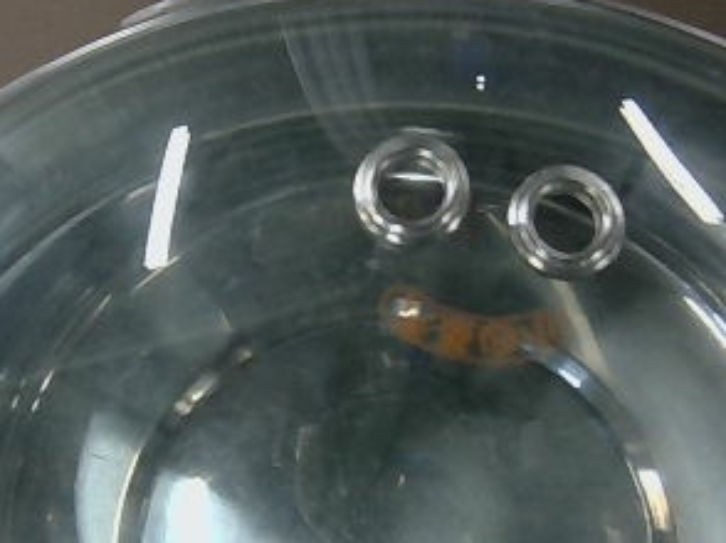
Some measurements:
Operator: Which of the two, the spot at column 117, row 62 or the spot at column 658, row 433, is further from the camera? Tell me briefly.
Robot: The spot at column 658, row 433, I'd say.
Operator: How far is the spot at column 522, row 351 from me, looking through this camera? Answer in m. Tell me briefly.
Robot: Estimated at 0.258 m.
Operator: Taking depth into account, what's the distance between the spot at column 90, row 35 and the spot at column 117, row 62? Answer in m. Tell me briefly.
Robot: About 0.131 m apart.
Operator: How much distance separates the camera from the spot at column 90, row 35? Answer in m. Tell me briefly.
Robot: Maybe 0.312 m.
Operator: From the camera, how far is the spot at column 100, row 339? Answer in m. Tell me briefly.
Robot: Depth: 0.236 m.
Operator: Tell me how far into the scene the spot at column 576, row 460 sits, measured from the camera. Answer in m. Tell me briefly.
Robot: Roughly 0.264 m.
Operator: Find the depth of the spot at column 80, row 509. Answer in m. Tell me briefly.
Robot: That's 0.249 m.
